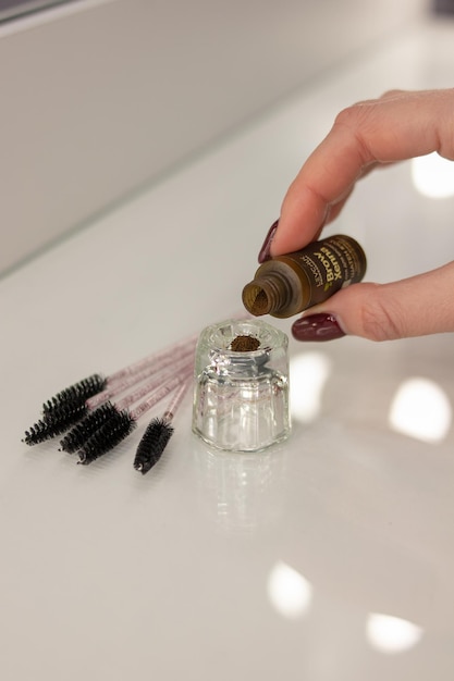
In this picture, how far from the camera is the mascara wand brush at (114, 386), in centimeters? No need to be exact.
46 centimeters
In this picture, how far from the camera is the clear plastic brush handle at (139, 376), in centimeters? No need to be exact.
46 centimeters
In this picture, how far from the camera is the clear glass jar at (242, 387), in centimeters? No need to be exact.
44 centimeters
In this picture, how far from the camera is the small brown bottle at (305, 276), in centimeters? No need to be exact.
44 centimeters
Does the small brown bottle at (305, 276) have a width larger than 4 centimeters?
no
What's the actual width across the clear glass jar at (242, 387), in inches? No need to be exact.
1 inch
